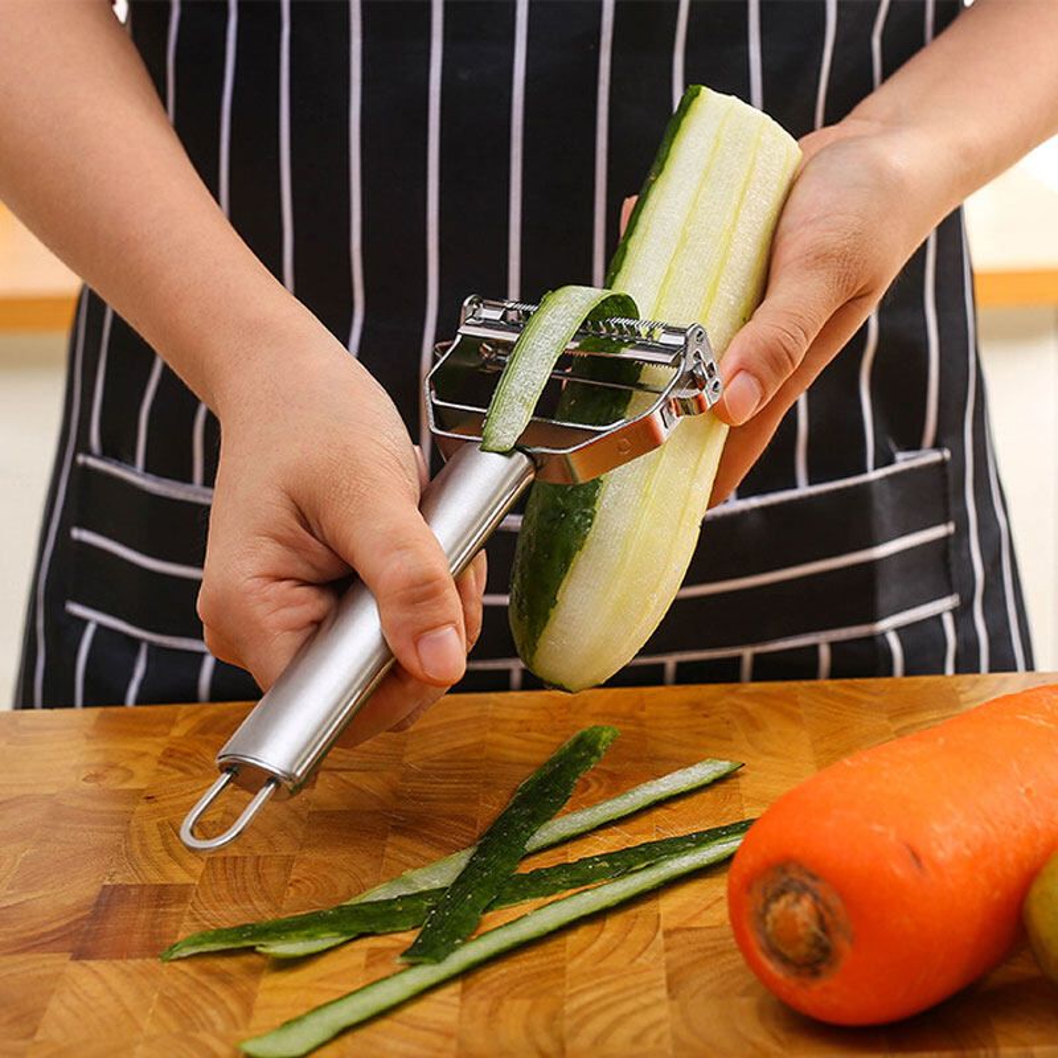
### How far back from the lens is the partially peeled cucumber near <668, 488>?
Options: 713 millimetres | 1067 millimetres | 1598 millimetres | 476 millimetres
713 millimetres

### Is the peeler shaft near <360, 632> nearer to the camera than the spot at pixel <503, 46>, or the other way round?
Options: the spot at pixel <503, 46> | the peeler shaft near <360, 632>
the peeler shaft near <360, 632>

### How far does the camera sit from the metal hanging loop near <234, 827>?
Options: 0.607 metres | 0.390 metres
0.607 metres

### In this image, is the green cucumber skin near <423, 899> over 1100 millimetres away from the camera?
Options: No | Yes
No

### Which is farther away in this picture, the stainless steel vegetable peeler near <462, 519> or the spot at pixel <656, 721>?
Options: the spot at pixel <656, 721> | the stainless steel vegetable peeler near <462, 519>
the spot at pixel <656, 721>

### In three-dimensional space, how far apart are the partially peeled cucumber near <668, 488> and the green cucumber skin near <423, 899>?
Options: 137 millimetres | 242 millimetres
137 millimetres

